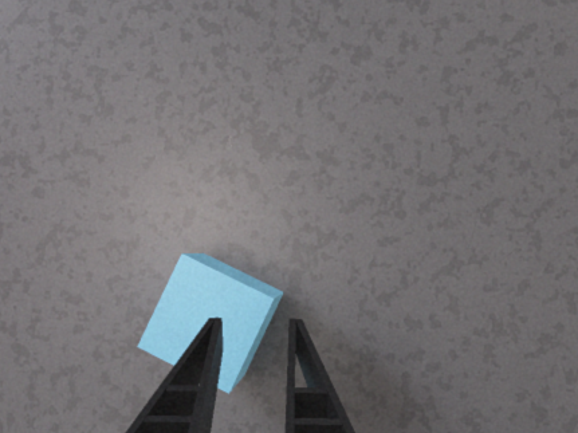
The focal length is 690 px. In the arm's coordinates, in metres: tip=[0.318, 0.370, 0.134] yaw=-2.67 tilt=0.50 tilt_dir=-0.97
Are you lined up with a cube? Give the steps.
Cube: pixel (204, 299)
Where the gripper would land: (282, 309)
Offset right in the picture ≈ -0.020 m
Offset up in the picture ≈ 0.005 m
Picture right, in the arm's axes = (cos(yaw), sin(yaw)) = (cos(-2.67), sin(-2.67)) = (-0.891, -0.454)
Picture up, in the arm's axes = (-sin(yaw), cos(yaw)) = (0.454, -0.891)
Move = offset right × picture right + offset up × picture up = -0.020 × (-0.891, -0.454) + 0.005 × (0.454, -0.891) = (0.020, 0.005) m
New position = tip + move = (0.318, 0.370) + (0.020, 0.005) = (0.338, 0.375) m
Length of the move = √(0.020² + 0.005²) = 0.021 m
Lined up (within 0.02 m)? 0.021 ≥ 0.02, so no
